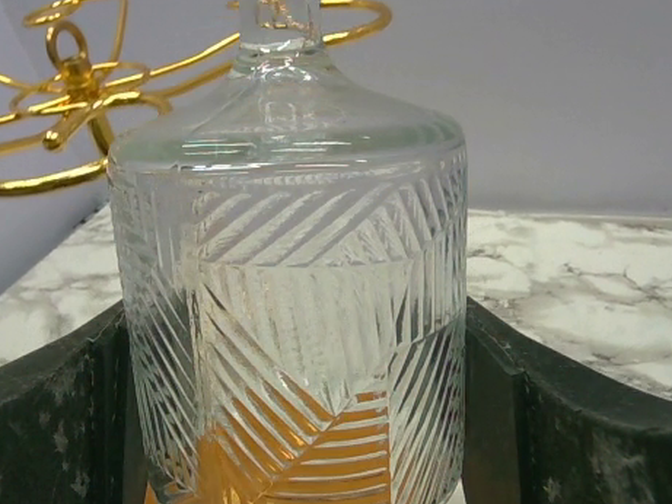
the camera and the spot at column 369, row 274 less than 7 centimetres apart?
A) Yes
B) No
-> B
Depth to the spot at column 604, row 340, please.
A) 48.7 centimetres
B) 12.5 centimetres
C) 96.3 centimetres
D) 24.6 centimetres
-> A
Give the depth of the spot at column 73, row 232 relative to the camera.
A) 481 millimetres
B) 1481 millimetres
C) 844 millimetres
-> C
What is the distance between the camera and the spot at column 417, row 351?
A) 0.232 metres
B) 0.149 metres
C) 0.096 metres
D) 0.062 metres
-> C
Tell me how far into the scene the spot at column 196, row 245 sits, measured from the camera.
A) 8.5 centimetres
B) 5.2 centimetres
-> A
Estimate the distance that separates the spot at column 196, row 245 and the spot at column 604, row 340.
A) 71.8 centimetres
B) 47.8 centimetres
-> B
